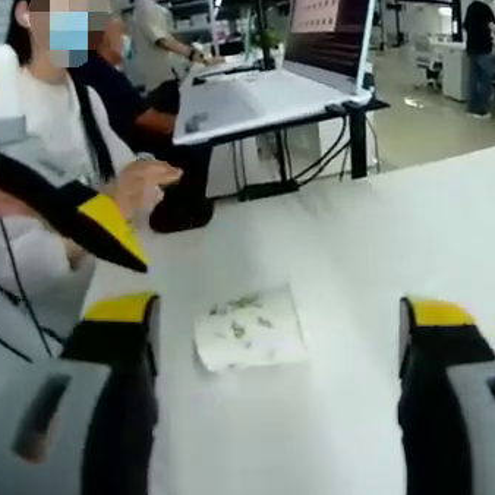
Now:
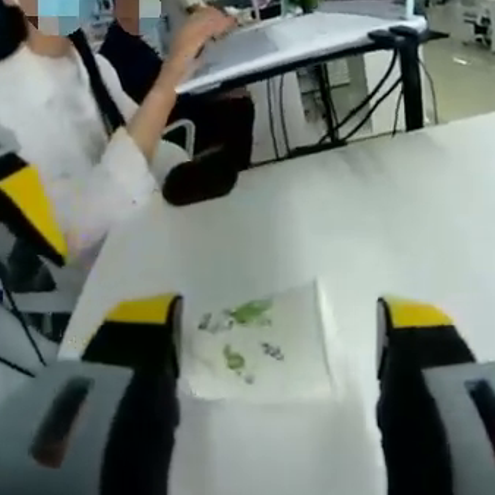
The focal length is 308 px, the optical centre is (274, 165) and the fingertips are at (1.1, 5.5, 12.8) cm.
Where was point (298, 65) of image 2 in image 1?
[268, 128]
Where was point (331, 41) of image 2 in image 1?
[294, 111]
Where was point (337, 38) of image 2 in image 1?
[298, 108]
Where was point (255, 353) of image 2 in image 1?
[253, 325]
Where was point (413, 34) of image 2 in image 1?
[361, 107]
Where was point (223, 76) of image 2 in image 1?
[211, 134]
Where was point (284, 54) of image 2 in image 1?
[257, 119]
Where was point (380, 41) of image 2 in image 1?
[333, 113]
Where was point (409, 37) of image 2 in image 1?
[357, 110]
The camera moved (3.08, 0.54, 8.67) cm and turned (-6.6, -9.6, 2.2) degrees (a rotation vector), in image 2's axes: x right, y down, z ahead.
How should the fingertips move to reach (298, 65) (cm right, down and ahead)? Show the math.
Match in image 1: (268, 128)
Lens distortion: too large to triangulate
Depth ≈ 27.6 cm
Right of the camera ≈ 2.2 cm
Down from the camera ≈ -9.3 cm
From the fingertips = (right, down, depth) - fingertips = (2.2, -9.3, 27.6) - (1.1, 5.5, 12.8) = (1.1, -14.8, 14.8) cm
Would closing now pinch that exact spot? no
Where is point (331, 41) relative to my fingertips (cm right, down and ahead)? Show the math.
Match in image 1: (294, 111)
Lens distortion: too large to triangulate
Depth ≈ 27.2 cm
Right of the camera ≈ 5.4 cm
Down from the camera ≈ -11.7 cm
From the fingertips = (right, down, depth) - fingertips = (5.4, -11.7, 27.2) - (1.1, 5.5, 12.8) = (4.3, -17.2, 14.4) cm
Would closing now pinch that exact spot? no
